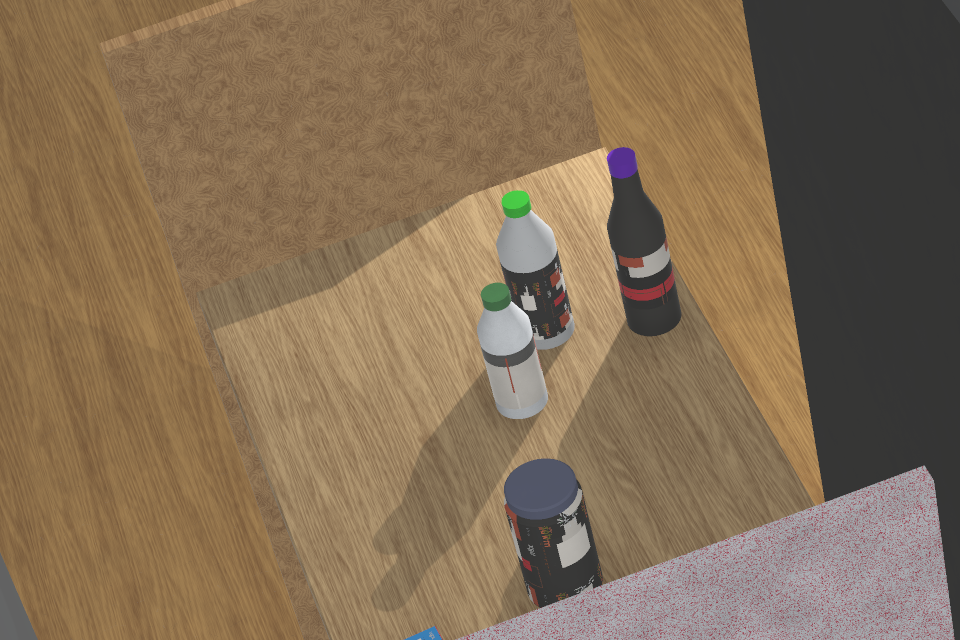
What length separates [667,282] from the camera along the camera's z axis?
330.7 centimetres

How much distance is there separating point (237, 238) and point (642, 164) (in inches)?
59.96

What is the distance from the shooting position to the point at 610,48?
5.257 m

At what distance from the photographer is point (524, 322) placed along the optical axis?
322.5 cm

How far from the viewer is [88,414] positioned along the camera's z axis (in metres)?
4.829

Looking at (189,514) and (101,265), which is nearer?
(189,514)

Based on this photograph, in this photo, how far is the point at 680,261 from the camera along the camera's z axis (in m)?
4.829

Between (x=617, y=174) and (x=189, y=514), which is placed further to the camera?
(x=189, y=514)

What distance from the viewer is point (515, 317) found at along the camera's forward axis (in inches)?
126.61

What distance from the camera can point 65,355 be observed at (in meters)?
4.942

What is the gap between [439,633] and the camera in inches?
118.10

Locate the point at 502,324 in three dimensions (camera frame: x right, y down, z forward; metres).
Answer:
(0.023, 0.005, 3.211)

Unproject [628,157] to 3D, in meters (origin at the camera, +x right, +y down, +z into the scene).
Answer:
(0.154, -0.169, 3.210)

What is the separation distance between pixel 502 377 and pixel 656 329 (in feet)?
0.640

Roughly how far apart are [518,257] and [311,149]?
0.390m

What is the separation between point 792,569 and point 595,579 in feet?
1.495

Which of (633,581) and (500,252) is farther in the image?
(500,252)
